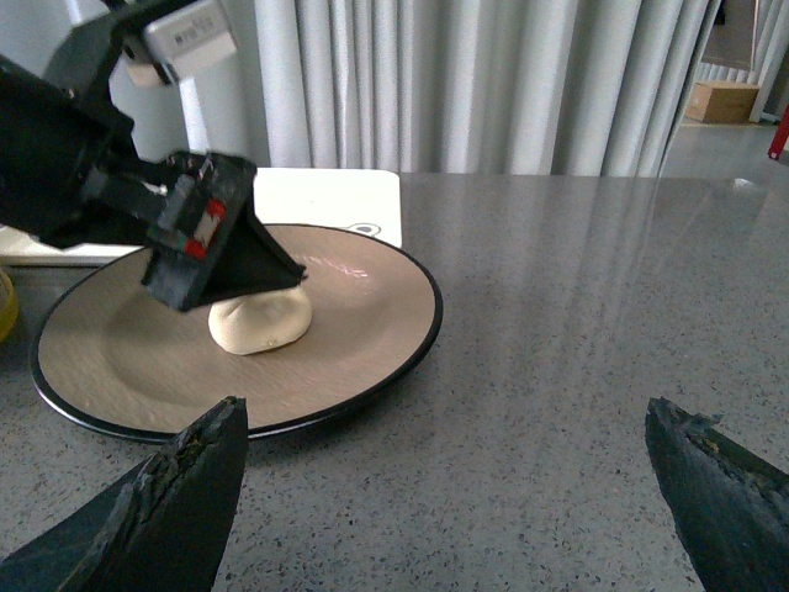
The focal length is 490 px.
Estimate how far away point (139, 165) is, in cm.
20.9
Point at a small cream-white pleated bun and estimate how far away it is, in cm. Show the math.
Location: (264, 321)
Edges: (211, 331), (311, 312)
Apparent size = √((311 - 211)² + (331 - 312)²) = 102 px
Physical size ≈ 5.8 cm
Depth = focal length × physical size / apparent size = 490 × 5.8 / 102 = 27.9 cm
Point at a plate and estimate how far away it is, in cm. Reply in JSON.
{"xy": [132, 369], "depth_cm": 26.3}
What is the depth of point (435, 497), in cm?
23.1
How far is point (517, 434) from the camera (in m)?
0.266
